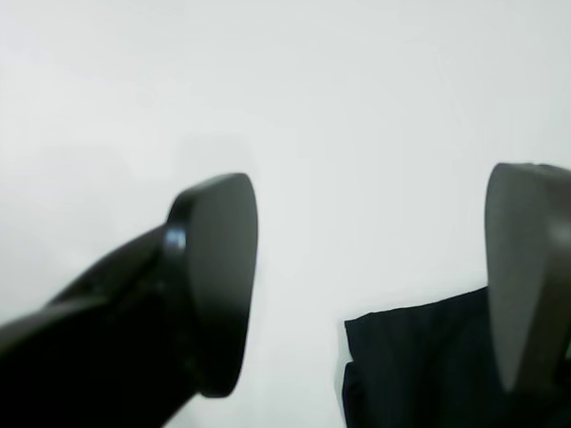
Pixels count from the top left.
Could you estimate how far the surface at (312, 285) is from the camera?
I'd say 266 mm.
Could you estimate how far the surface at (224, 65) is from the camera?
I'd say 269 mm.
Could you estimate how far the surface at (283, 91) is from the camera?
I'd say 274 mm.
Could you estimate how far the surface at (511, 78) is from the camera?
I'd say 299 mm.
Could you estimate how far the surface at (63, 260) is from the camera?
I'd say 244 mm.
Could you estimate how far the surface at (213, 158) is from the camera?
I'd say 263 mm.
